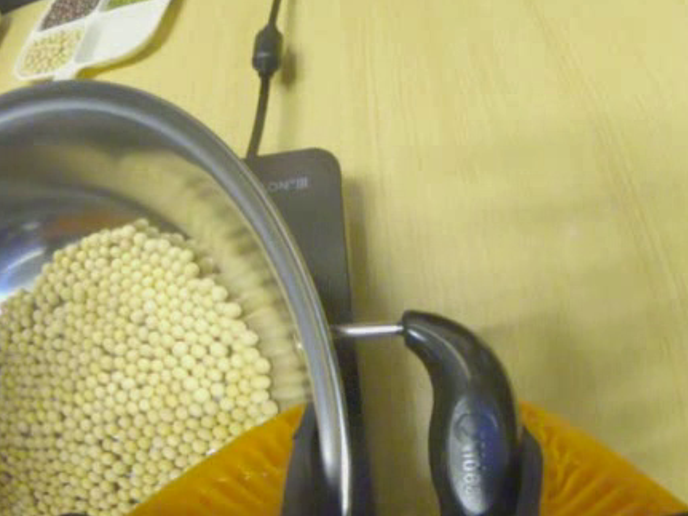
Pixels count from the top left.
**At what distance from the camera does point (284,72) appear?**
~33.4 cm.

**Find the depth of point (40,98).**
~16.4 cm.

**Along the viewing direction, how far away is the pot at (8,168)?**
~19.5 cm.

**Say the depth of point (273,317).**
~18.4 cm.

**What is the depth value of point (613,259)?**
~24.5 cm.

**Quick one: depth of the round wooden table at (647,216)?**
~24.9 cm.

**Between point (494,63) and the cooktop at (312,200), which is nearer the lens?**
The cooktop at (312,200).

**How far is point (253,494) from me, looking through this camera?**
~9.9 cm.

